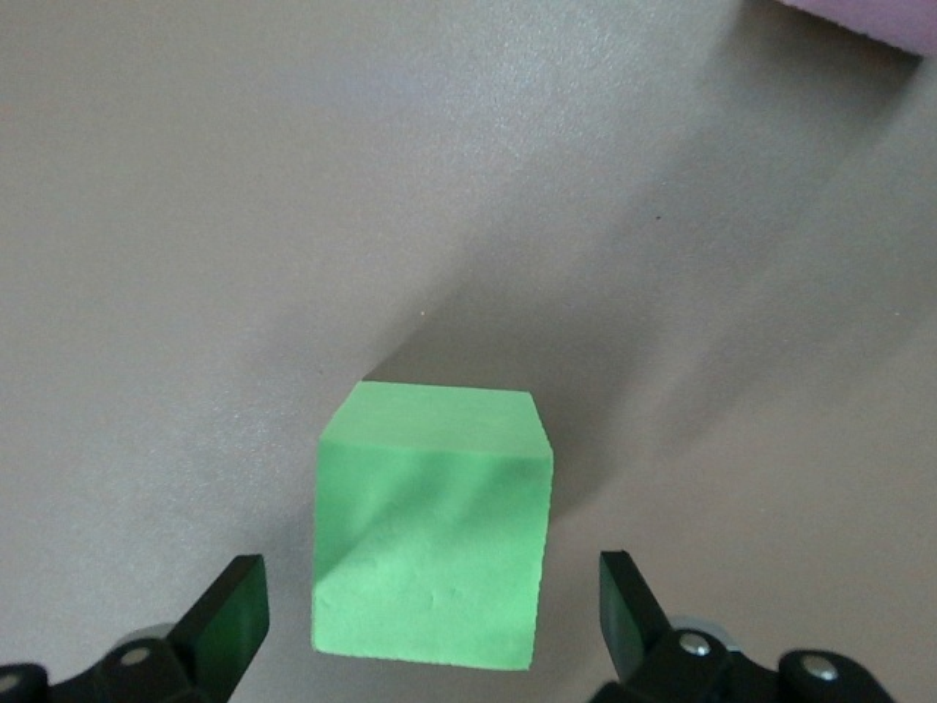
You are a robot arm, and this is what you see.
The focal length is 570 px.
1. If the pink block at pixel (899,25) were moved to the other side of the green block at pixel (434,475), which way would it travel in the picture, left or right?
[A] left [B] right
[A] left
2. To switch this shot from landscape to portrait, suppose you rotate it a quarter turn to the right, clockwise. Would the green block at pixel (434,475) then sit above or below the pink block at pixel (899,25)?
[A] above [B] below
[A] above
